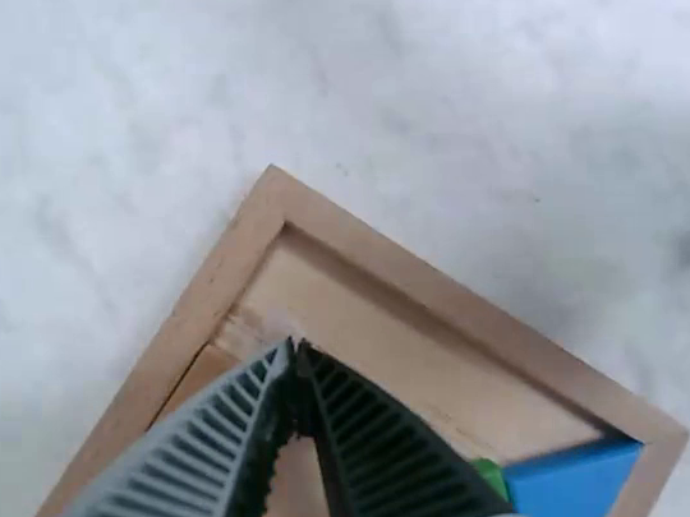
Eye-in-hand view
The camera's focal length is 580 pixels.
<question>farther from camera: the spot at (309, 77) than the spot at (137, 495)? (yes/no)</question>
<answer>yes</answer>
<question>How far from the spot at (137, 495) is the spot at (244, 67)?</question>
<answer>4.0 inches</answer>
<question>How far back from the lens is the spot at (521, 466)?</question>
<answer>5.6 inches</answer>
<question>How far is it from the spot at (482, 1) over to the spot at (521, 466)?</question>
<answer>4.6 inches</answer>
<question>Please tell me the depth of the spot at (237, 160) as seen from the camera.</question>
<answer>5.6 inches</answer>
<question>What depth would a depth sensor at the camera report for the spot at (587, 321)?</question>
<answer>5.9 inches</answer>
<question>Under 10 inches from the camera, the spot at (482, 1)? (yes/no)</question>
<answer>yes</answer>
